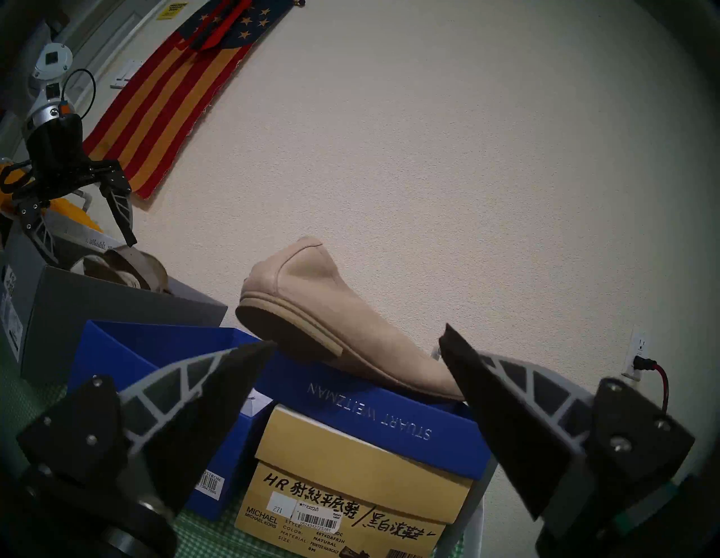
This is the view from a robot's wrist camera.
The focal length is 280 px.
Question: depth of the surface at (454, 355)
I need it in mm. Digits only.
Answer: 92

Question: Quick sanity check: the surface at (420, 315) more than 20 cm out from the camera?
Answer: Yes.

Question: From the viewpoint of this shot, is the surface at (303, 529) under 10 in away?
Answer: Yes.

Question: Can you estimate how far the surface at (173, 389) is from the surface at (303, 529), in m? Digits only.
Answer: 0.15

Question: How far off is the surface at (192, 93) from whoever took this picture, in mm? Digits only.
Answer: 613

